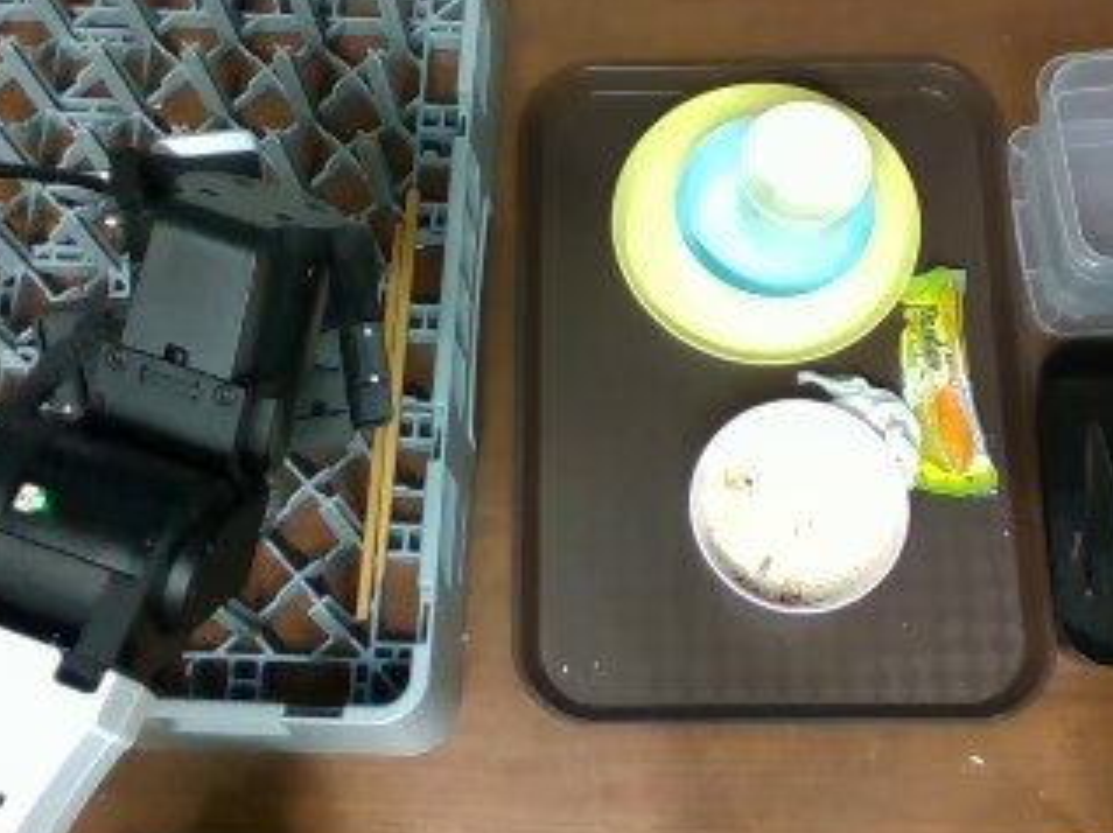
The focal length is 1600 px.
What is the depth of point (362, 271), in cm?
64.8
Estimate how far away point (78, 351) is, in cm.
64.2
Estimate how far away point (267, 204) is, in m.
0.52
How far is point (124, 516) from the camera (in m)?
0.46
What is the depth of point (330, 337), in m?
0.63
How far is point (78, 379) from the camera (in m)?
0.65
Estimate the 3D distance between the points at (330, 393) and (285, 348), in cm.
11.5
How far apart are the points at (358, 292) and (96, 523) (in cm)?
21.2
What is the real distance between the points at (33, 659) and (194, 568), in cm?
5.0
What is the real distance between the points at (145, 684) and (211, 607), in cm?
3.1
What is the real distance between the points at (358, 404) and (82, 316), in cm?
11.6
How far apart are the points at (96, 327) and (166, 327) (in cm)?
13.7
